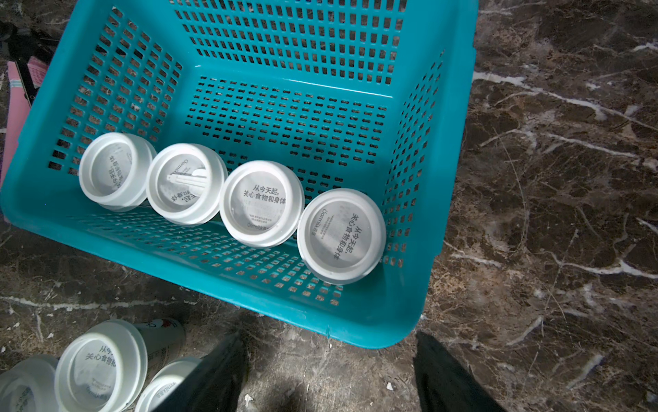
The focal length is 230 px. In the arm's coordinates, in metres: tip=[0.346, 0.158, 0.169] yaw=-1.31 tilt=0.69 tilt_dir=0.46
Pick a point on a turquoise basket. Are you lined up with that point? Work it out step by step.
Turquoise basket: pixel (330, 88)
Spot straight below the gripper: (340, 315)
Gap right in the image ≈ -0.020 m
Gap up in the image ≈ 0.227 m
Image right, in the arm's axes = (cos(yaw), sin(yaw)) = (cos(-1.31), sin(-1.31)) = (0.258, -0.966)
Image up, in the arm's axes = (-sin(yaw), cos(yaw)) = (0.966, 0.258)
Move = gap right × image right + gap up × image up = -0.020 × (0.258, -0.966) + 0.227 × (0.966, 0.258) = (0.214, 0.078) m
Target = tip + move = (0.346, 0.158) + (0.214, 0.078) = (0.560, 0.236) m
Length of the move = √(0.214² + 0.078²) = 0.228 m
Lined up (within 0.02 m)? 0.228 ≥ 0.02, so no
